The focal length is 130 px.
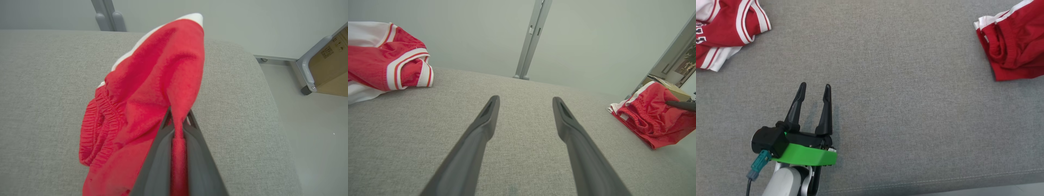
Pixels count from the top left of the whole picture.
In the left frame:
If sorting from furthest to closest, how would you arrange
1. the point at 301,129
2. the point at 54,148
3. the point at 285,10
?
the point at 301,129, the point at 285,10, the point at 54,148

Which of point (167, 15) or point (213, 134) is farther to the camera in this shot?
point (167, 15)

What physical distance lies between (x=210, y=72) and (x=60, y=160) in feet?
0.82

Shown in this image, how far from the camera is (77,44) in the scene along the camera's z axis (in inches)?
9.52

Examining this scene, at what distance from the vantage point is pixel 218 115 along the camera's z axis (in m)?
0.21

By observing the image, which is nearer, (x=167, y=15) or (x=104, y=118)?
(x=104, y=118)

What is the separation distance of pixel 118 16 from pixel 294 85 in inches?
36.95

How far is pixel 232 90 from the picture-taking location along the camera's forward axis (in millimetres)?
230

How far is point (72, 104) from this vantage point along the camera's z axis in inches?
7.27

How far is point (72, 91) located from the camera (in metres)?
0.19

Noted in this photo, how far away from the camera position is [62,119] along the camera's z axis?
174 mm

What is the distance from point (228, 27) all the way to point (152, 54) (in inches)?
21.20

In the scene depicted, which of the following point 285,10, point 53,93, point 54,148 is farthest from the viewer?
point 285,10

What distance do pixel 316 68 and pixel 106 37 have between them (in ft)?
3.26

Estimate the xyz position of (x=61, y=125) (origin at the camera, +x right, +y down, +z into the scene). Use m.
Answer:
(-0.147, 0.037, 0.171)

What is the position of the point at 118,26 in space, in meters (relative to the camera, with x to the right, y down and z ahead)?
(-0.222, -0.281, 0.522)

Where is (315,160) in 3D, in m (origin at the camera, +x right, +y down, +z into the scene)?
(0.602, 0.268, 0.538)

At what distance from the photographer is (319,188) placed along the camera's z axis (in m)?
0.48

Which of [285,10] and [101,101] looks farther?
[285,10]

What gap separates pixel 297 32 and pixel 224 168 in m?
0.72

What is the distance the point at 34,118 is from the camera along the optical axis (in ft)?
0.56

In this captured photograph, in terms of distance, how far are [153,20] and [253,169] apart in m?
0.55

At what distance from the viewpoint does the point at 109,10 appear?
1.556 feet
